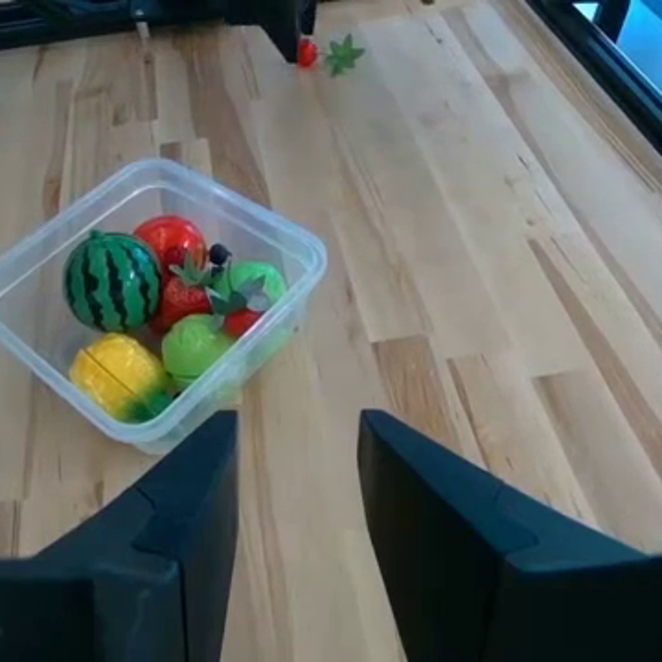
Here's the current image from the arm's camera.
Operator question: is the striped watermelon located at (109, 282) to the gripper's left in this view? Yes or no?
yes
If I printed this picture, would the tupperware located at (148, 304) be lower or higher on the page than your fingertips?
In the picture, the tupperware located at (148, 304) appears higher than the fingertips.
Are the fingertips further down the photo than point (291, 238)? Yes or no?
Yes.
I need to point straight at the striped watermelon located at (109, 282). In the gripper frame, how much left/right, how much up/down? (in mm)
Go 98 millimetres to the left and 46 millimetres down.
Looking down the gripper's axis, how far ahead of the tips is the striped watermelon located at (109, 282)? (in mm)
Around 259 millimetres to go.
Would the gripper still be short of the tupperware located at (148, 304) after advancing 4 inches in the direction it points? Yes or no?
yes
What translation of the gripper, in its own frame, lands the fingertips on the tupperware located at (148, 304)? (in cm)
Measured from the fingertips in gripper coordinates, the tupperware located at (148, 304) lies 7.7 centimetres to the left, 6.2 centimetres down and 26.4 centimetres forward.
